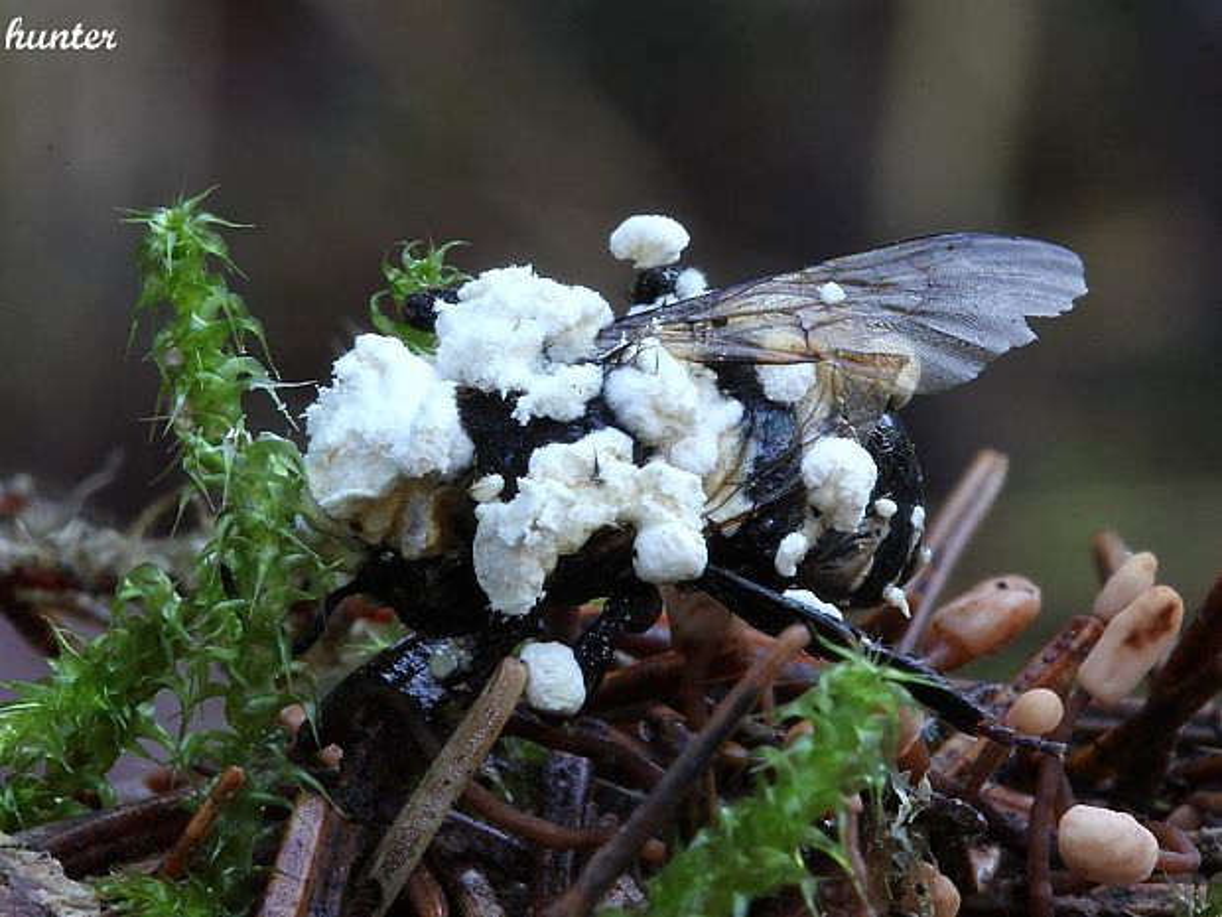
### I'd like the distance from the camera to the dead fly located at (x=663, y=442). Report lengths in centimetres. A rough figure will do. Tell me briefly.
From the viewpoint of this photo, the dead fly located at (x=663, y=442) is 5 cm away.

